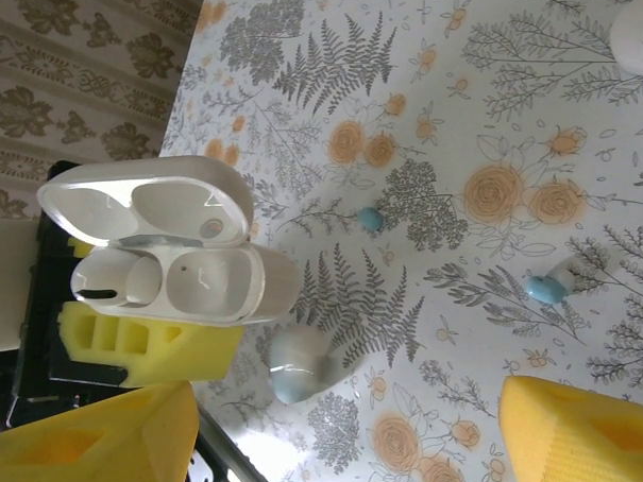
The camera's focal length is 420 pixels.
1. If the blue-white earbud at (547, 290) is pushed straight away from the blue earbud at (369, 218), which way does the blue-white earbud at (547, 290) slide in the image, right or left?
right
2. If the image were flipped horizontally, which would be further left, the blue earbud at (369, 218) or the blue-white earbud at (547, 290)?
the blue-white earbud
